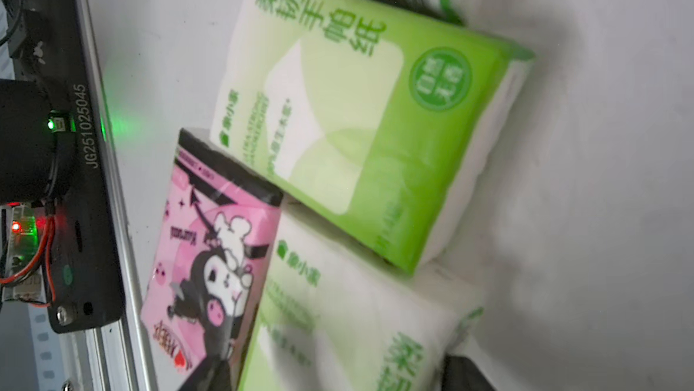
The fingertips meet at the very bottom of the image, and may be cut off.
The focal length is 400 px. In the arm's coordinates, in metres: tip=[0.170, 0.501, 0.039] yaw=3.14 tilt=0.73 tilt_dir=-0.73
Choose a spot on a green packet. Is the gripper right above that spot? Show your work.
Green packet: pixel (329, 321)
Spot straight below the gripper: (332, 374)
Error right in the image ~ -0.001 m
Error up in the image ~ 0.012 m
Image right, in the arm's axes = (cos(yaw), sin(yaw)) = (cos(3.14), sin(3.14)) = (-1.000, 0.002)
Image up, in the arm's axes = (-sin(yaw), cos(yaw)) = (-0.002, -1.000)
Move = error right * image right + error up * image up = -0.001 * (-1.000, 0.002) + 0.012 * (-0.002, -1.000) = (0.001, -0.012) m
New position = tip + move = (0.170, 0.501) + (0.001, -0.012) = (0.171, 0.489) m
Distance to move = sqrt(0.001**2 + (-0.012)**2) = 0.012 m
Lined up (within 0.02 m)? 0.012 < 0.02, so yes
